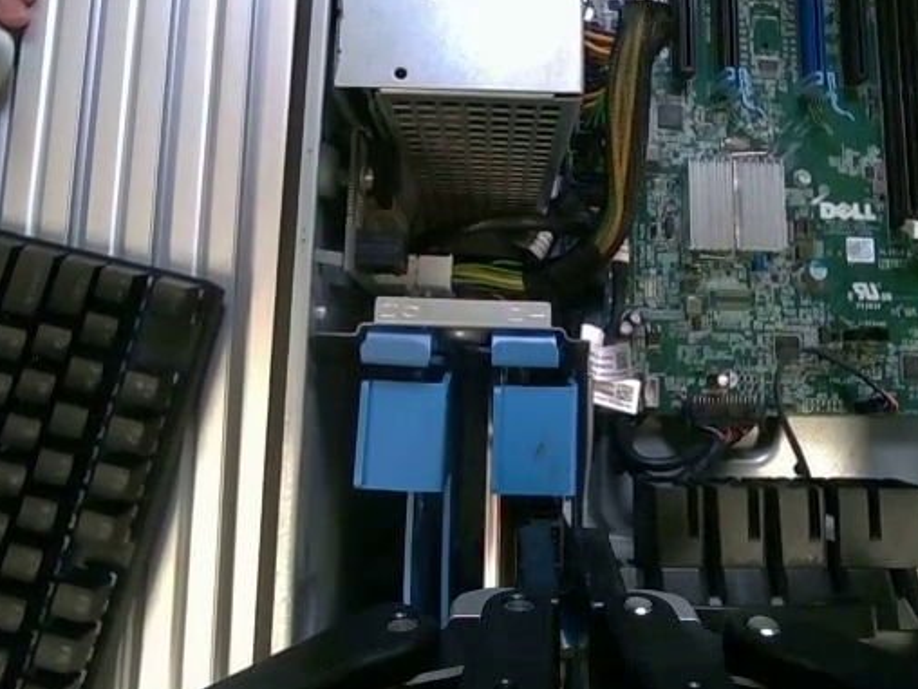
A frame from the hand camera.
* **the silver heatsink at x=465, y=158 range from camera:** 22.6 cm.
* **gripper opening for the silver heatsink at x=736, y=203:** 4.3 cm.
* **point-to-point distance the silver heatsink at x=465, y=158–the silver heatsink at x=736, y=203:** 14.7 cm.
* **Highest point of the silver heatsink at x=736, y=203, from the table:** 2.5 cm.
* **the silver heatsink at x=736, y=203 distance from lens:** 31.7 cm.
